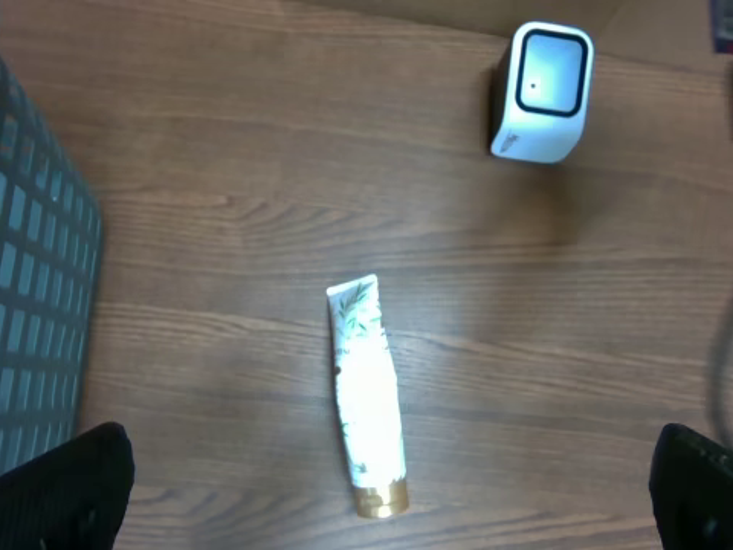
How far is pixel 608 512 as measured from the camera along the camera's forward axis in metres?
0.486

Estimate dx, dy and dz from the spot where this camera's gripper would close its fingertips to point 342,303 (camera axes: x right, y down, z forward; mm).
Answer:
(-25, -7, 378)

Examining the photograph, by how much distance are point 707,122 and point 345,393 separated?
0.562 m

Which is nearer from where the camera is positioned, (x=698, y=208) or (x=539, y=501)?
(x=539, y=501)

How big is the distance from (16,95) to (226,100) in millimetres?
259

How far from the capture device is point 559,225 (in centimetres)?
55.3

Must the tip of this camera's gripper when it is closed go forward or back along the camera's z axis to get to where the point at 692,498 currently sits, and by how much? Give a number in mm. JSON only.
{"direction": "back", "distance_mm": 21}

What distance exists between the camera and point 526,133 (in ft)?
1.699

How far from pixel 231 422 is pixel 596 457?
36.8cm

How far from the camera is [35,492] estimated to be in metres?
0.073

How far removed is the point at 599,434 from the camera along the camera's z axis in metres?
0.503

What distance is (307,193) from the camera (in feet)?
1.747

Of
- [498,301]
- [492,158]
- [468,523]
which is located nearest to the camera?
[468,523]

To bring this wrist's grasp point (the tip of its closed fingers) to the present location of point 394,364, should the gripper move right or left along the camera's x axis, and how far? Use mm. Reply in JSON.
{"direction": "right", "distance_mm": 26}

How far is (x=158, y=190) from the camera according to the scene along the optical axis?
51.8 centimetres

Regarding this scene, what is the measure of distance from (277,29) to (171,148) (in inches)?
7.36

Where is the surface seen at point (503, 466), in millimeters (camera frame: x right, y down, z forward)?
(136, 191, 487)

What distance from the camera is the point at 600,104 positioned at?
594 mm

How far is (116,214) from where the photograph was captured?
0.508 meters

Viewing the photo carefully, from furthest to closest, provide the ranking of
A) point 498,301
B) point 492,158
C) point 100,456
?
point 492,158
point 498,301
point 100,456

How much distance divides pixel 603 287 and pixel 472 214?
6.60 inches

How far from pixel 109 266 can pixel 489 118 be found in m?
0.441

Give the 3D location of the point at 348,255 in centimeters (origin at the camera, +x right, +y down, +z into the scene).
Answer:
(-1.8, -2.0, 52.1)

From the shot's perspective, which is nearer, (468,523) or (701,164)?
(468,523)

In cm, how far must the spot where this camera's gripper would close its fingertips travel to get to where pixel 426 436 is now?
41.5

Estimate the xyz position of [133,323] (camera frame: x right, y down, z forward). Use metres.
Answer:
(-0.224, 0.046, 0.485)

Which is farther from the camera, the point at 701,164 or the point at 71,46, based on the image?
the point at 701,164
